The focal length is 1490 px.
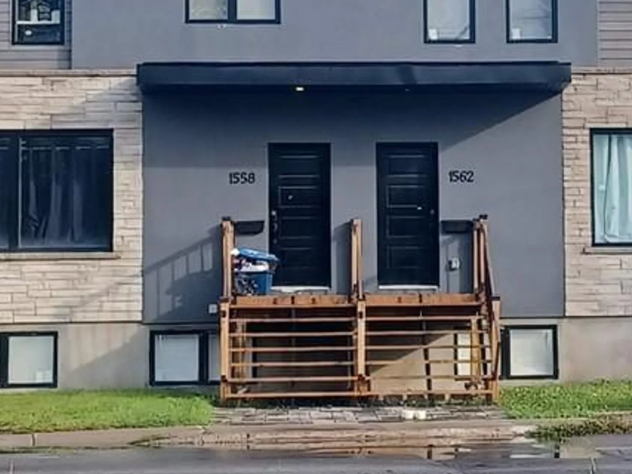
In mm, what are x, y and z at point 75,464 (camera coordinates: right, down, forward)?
(-2286, 2166, 14280)

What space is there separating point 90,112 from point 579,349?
806 cm

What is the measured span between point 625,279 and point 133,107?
7764 millimetres

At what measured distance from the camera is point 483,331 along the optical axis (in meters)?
21.0

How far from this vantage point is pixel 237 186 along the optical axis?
2199cm

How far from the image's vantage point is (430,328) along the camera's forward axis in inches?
846

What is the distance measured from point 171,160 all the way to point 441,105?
13.5 ft

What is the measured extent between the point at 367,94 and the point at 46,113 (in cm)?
474

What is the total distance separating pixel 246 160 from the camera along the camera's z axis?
22.0 metres

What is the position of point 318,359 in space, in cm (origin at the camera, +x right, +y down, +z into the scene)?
(3, 180, 2193)

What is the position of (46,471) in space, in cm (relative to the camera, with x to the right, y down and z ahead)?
(-244, 212, 1360)

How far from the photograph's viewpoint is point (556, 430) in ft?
57.1

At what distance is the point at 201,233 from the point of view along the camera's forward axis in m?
21.9

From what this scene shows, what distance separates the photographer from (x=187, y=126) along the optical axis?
72.1 feet

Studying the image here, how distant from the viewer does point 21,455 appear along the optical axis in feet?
51.2

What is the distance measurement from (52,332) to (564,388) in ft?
24.4

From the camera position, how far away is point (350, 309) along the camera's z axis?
20.9m

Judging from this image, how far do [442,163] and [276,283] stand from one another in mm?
3057
